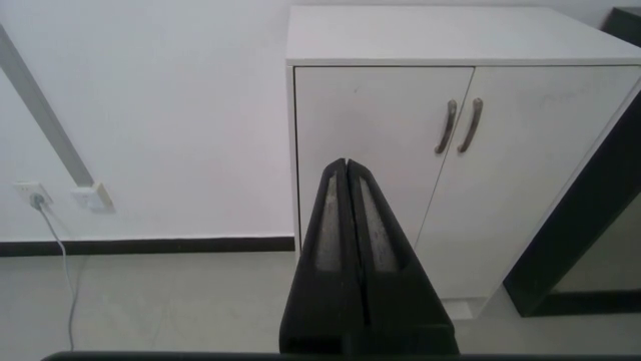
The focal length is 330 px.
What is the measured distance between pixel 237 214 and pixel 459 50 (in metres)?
0.824

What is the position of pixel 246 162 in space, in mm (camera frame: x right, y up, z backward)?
(-209, 62, -956)

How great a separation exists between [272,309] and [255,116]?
616mm

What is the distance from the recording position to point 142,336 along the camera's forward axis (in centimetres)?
100.3

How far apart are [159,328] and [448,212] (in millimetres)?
918

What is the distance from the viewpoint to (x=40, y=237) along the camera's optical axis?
1121 mm

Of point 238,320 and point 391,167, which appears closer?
point 391,167

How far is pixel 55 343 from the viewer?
985mm

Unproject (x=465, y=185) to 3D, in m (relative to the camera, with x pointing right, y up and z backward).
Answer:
(0.289, -0.001, -0.652)

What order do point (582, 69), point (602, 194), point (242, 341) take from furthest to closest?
point (242, 341)
point (602, 194)
point (582, 69)

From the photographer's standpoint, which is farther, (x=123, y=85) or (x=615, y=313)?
(x=615, y=313)

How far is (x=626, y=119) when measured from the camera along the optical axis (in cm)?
70.3

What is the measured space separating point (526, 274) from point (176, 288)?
112.5 centimetres

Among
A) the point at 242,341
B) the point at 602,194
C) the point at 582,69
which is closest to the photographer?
the point at 582,69

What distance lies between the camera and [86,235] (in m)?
1.125

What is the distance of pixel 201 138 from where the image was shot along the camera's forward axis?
0.893 meters

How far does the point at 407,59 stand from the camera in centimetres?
47.1

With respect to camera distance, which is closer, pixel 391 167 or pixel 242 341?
pixel 391 167

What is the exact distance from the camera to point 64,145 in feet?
2.864

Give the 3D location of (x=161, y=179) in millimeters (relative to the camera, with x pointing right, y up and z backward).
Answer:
(-470, 13, -983)

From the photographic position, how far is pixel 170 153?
920mm

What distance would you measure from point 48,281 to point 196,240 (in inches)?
19.90

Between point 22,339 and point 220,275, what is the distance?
0.591 metres
